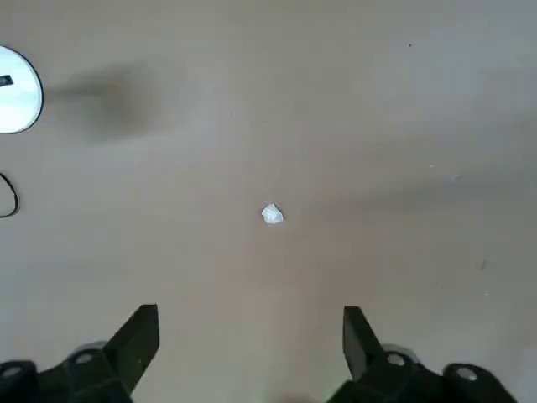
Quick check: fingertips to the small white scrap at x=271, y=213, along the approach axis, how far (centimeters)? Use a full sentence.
Projected onto the approach axis, the distance from the fingertips to the small white scrap at x=271, y=213 comes to 41.3 centimeters.

